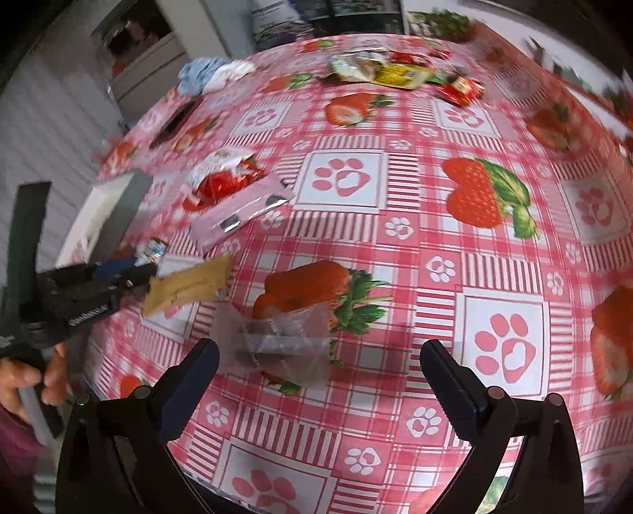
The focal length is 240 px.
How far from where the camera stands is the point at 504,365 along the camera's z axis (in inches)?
4.22

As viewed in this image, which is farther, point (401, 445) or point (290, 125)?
point (290, 125)

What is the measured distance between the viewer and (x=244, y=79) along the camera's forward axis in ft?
1.257

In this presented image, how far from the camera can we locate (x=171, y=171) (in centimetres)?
27.4

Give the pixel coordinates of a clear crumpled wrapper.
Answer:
(277, 340)

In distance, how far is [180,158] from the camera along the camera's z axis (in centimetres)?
28.3

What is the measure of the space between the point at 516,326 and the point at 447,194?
0.108 meters

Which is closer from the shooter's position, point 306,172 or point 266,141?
point 306,172

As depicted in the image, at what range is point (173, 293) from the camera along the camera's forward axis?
6.41 inches

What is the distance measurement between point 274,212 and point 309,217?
0.100ft

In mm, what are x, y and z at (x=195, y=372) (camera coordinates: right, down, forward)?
(-49, 41, 82)

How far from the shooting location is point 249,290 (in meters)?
0.166

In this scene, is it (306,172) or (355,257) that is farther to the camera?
(306,172)

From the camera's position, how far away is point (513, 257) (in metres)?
0.131

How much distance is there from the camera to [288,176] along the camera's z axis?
204mm

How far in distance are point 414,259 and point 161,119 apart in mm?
628

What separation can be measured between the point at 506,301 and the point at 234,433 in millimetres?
194

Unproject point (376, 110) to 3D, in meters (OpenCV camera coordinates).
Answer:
(0.065, -0.179, 0.225)
